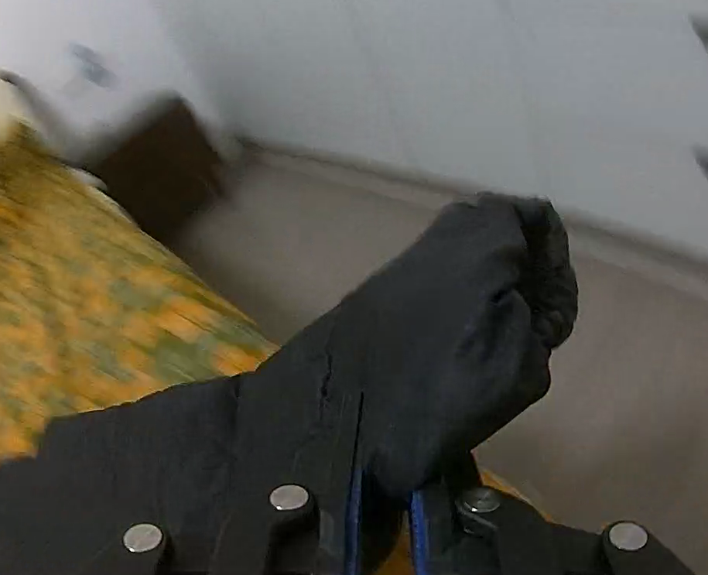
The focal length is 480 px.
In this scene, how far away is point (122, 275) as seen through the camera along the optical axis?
544 millimetres

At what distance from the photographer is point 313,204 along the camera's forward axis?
1.50 meters

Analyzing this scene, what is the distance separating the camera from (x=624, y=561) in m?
0.06

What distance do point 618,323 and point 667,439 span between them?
0.27m

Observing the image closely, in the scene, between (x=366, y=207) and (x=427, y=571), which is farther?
(x=366, y=207)

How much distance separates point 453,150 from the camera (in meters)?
1.09

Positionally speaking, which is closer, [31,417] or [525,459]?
[31,417]

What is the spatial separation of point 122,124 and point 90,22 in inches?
22.32

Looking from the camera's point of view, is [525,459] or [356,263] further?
[356,263]

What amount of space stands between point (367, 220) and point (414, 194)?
15.1 centimetres

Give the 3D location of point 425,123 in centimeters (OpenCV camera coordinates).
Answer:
(16.8, -38.8, 108.3)

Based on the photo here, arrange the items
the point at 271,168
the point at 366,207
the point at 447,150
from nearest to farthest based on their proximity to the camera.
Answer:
the point at 447,150
the point at 366,207
the point at 271,168

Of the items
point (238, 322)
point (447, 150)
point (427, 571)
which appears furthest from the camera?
point (447, 150)

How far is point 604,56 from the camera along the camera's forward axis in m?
0.62

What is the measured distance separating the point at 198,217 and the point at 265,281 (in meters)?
0.57

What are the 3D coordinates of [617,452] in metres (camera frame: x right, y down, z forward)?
(0.435, 0.278, 0.681)

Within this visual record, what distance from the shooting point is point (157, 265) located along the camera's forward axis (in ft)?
1.75

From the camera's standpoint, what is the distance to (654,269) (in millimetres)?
845

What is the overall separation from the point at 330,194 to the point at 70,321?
1.07 meters

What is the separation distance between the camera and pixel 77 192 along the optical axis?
1093 mm

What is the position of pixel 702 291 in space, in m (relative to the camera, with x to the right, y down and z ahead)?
(0.691, 0.011, 0.773)

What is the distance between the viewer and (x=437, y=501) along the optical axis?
7.9 cm

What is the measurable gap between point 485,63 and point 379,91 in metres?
0.35
